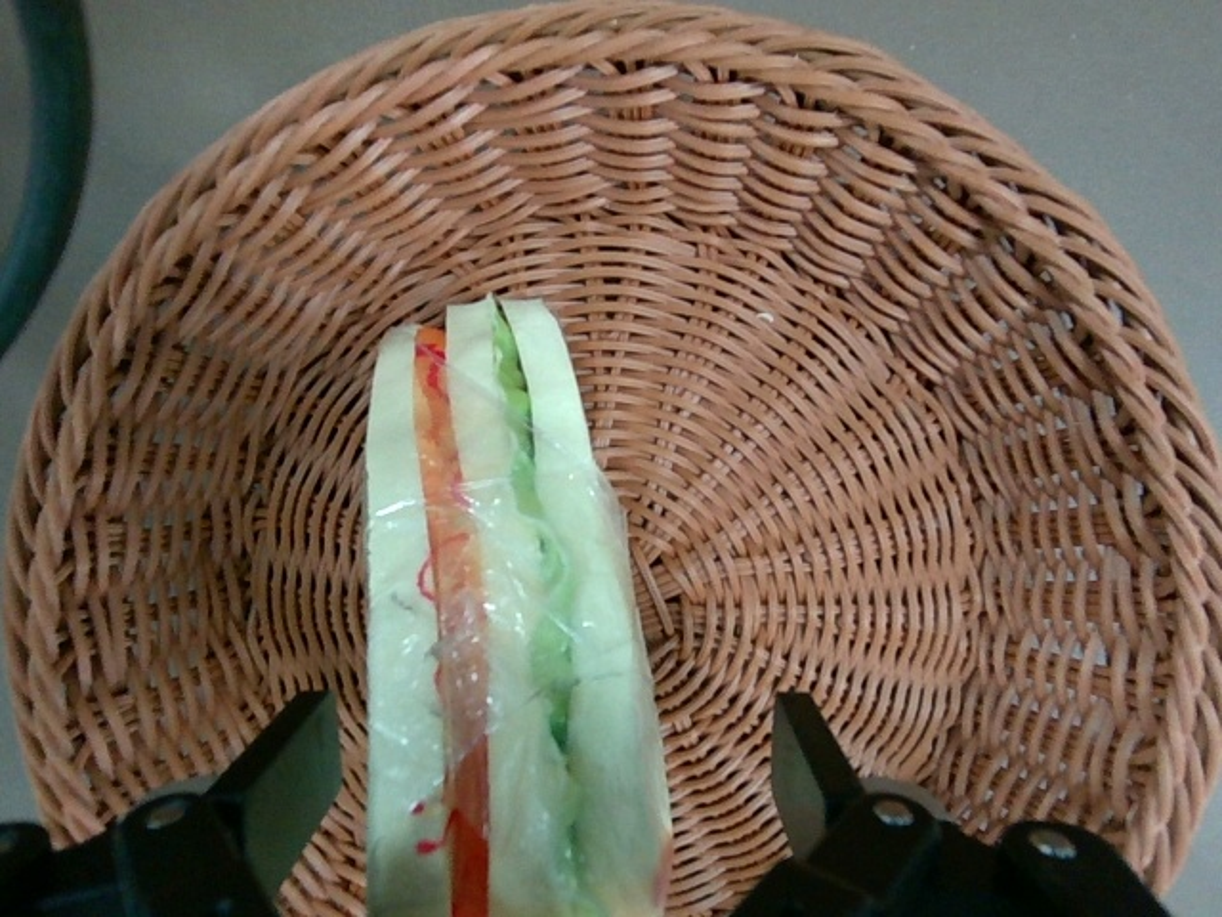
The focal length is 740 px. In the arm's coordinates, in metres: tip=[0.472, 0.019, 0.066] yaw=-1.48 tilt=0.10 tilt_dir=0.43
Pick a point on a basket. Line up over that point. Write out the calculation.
Basket: pixel (862, 384)
Going straight down, the gripper lands at: (561, 705)
Gap right in the picture ≈ 0.080 m
Gap up in the picture ≈ 0.071 m
Picture right, in the arm's axes = (cos(yaw), sin(yaw)) = (cos(-1.48), sin(-1.48)) = (0.091, -0.996)
Picture up, in the arm's axes = (-sin(yaw), cos(yaw)) = (0.996, 0.091)
Move = gap right * picture right + gap up * picture up = 0.080 * (0.091, -0.996) + 0.071 * (0.996, 0.091) = (0.078, -0.073) m
Target = tip + move = (0.472, 0.019) + (0.078, -0.073) = (0.550, -0.054) m
Length of the move = sqrt(0.078^2 + (-0.073)^2) = 0.107 m
Lined up already (within 0.02 m)? 0.107 >= 0.02, so no
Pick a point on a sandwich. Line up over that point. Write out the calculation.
Sandwich: pixel (506, 631)
Going straight down, the gripper lands at: (561, 705)
Gap right in the picture ≈ -0.006 m
Gap up in the picture ≈ 0.026 m
Picture right, in the arm's axes = (cos(yaw), sin(yaw)) = (cos(-1.48), sin(-1.48)) = (0.091, -0.996)
Picture up, in the arm's axes = (-sin(yaw), cos(yaw)) = (0.996, 0.091)
Move = gap right * picture right + gap up * picture up = -0.006 * (0.091, -0.996) + 0.026 * (0.996, 0.091) = (0.025, 0.008) m
Target = tip + move = (0.472, 0.019) + (0.025, 0.008) = (0.497, 0.027) m
Length of the move = sqrt(0.025^2 + 0.008^2) = 0.026 m
Lined up already (within 0.02 m)? 0.026 >= 0.02, so no
